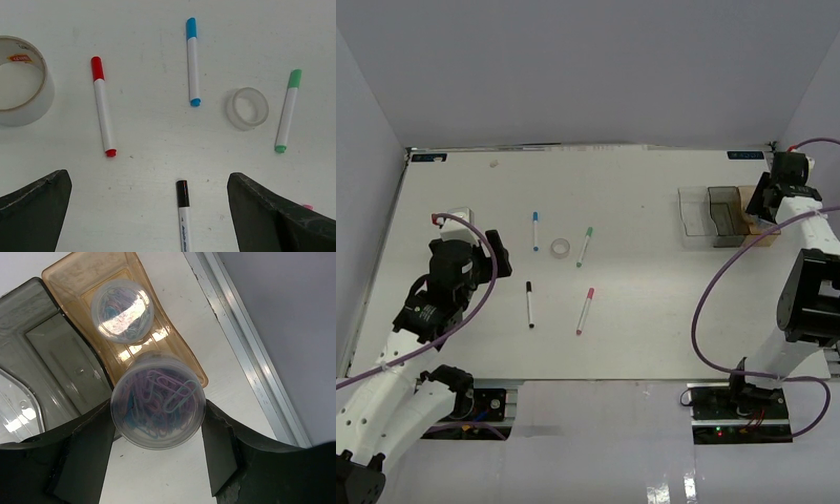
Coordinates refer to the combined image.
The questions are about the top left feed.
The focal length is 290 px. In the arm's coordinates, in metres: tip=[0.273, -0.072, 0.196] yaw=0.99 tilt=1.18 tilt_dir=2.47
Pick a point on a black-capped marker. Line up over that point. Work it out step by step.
Black-capped marker: at (185, 234)
Going straight down, the gripper lands at: (119, 206)
Gap right in the image ≈ 0.072 m
Gap up in the image ≈ -0.031 m
Image right, in the arm's axes = (cos(yaw), sin(yaw)) = (cos(0.99), sin(0.99)) = (0.549, 0.836)
Image up, in the arm's axes = (-sin(yaw), cos(yaw)) = (-0.836, 0.549)
Move = gap right * image right + gap up * image up = 0.072 * (0.549, 0.836) + (-0.031) * (-0.836, 0.549) = (0.065, 0.043) m
Target = tip + move = (0.273, -0.072) + (0.065, 0.043) = (0.338, -0.029) m
Distance to move = sqrt(0.065^2 + 0.043^2) = 0.078 m
Lined up already (within 0.02 m)? 0.078 >= 0.02, so no
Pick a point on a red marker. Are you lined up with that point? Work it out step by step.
Red marker: at (103, 106)
Going straight down, the gripper lands at: (119, 206)
Gap right in the image ≈ -0.024 m
Gap up in the image ≈ 0.112 m
Image right, in the arm's axes = (cos(yaw), sin(yaw)) = (cos(0.99), sin(0.99)) = (0.549, 0.836)
Image up, in the arm's axes = (-sin(yaw), cos(yaw)) = (-0.836, 0.549)
Move = gap right * image right + gap up * image up = -0.024 * (0.549, 0.836) + 0.112 * (-0.836, 0.549) = (-0.107, 0.041) m
Target = tip + move = (0.273, -0.072) + (-0.107, 0.041) = (0.166, -0.031) m
Distance to move = sqrt((-0.107)^2 + 0.041^2) = 0.115 m
Lined up (within 0.02 m)? 0.115 >= 0.02, so no
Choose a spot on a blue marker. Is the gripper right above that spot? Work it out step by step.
Blue marker: at (192, 62)
Going straight down, the gripper lands at: (119, 206)
Gap right in the image ≈ 0.082 m
Gap up in the image ≈ 0.179 m
Image right, in the arm's axes = (cos(yaw), sin(yaw)) = (cos(0.99), sin(0.99)) = (0.549, 0.836)
Image up, in the arm's axes = (-sin(yaw), cos(yaw)) = (-0.836, 0.549)
Move = gap right * image right + gap up * image up = 0.082 * (0.549, 0.836) + 0.179 * (-0.836, 0.549) = (-0.105, 0.167) m
Target = tip + move = (0.273, -0.072) + (-0.105, 0.167) = (0.168, 0.095) m
Distance to move = sqrt((-0.105)^2 + 0.167^2) = 0.197 m
Lined up (within 0.02 m)? 0.197 >= 0.02, so no
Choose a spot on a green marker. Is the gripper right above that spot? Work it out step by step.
Green marker: at (287, 110)
Going straight down, the gripper lands at: (119, 206)
Gap right in the image ≈ 0.213 m
Gap up in the image ≈ 0.125 m
Image right, in the arm's axes = (cos(yaw), sin(yaw)) = (cos(0.99), sin(0.99)) = (0.549, 0.836)
Image up, in the arm's axes = (-sin(yaw), cos(yaw)) = (-0.836, 0.549)
Move = gap right * image right + gap up * image up = 0.213 * (0.549, 0.836) + 0.125 * (-0.836, 0.549) = (0.012, 0.247) m
Target = tip + move = (0.273, -0.072) + (0.012, 0.247) = (0.285, 0.175) m
Distance to move = sqrt(0.012^2 + 0.247^2) = 0.247 m
Lined up (within 0.02 m)? 0.247 >= 0.02, so no
